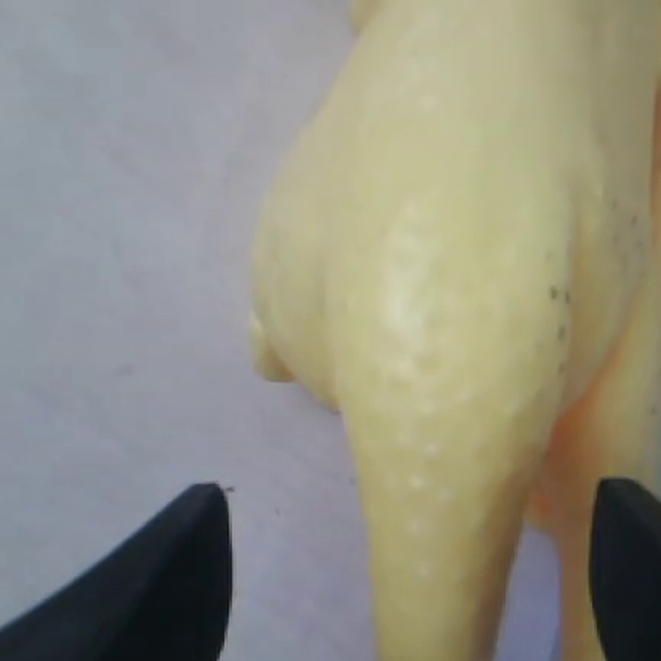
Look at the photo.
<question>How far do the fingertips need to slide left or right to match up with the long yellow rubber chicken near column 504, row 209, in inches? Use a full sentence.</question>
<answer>Measured sideways from the fingers, the position of the long yellow rubber chicken near column 504, row 209 is 0.5 in to the right.</answer>
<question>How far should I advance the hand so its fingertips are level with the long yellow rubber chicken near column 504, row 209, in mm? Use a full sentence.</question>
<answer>The axial distance from the jaws to the long yellow rubber chicken near column 504, row 209 is 5 mm.</answer>
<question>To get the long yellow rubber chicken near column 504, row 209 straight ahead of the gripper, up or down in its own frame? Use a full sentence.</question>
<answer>In the end effector's frame, the vertical direction toward the long yellow rubber chicken near column 504, row 209 is up.</answer>
